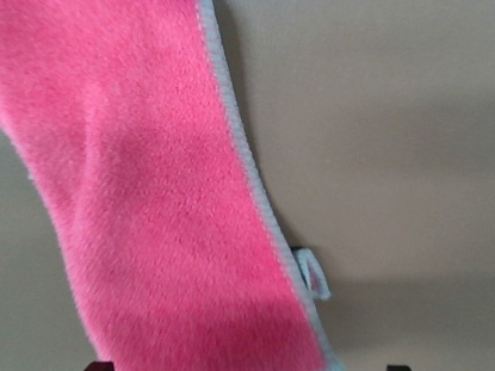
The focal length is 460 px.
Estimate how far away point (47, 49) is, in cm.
18.2
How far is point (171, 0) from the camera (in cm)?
17.6
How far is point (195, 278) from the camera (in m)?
0.199
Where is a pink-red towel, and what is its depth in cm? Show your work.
Position in the image: (93, 57)
Edge pixels: (49, 210), (236, 111)
Size in the image = √((236 − 49)² + (210 − 111)²) = 212 px
Physical size ≈ 8.9 cm
Distance from the camera = focal length × physical size / size in the image = 460 × 8.9 / 212 = 19.3 cm
